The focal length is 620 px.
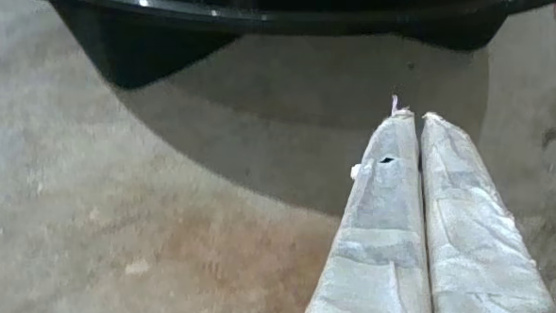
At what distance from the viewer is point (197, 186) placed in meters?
0.817

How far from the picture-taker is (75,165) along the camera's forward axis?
837 millimetres

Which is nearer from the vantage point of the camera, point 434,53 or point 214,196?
point 214,196

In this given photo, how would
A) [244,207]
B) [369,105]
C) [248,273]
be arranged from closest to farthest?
1. [248,273]
2. [244,207]
3. [369,105]

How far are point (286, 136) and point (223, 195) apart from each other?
0.124 metres

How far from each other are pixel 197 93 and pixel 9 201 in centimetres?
27.8

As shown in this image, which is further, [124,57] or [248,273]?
[124,57]

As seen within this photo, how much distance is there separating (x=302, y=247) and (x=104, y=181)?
0.272 m

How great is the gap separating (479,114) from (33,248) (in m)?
0.618

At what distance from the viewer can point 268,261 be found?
0.757 metres

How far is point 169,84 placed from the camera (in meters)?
0.907

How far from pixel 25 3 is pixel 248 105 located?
0.396 metres

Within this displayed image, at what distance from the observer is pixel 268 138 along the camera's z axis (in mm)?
854

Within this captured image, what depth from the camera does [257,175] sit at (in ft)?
2.701

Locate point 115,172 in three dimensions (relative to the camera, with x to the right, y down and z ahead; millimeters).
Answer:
(-208, 22, 830)

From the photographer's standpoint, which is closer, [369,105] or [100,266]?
[100,266]

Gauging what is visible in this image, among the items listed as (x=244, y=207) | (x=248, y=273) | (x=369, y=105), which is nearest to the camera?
(x=248, y=273)

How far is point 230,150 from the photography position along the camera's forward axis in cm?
84.4

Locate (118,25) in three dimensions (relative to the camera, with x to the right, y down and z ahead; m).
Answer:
(-0.185, -0.154, 0.752)

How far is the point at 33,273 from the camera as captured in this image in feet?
2.489

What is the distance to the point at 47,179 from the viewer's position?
82.8 cm

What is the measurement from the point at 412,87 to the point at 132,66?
394 millimetres

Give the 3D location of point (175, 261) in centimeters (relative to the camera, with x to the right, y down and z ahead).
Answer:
(-12.2, 12.8, 76.1)
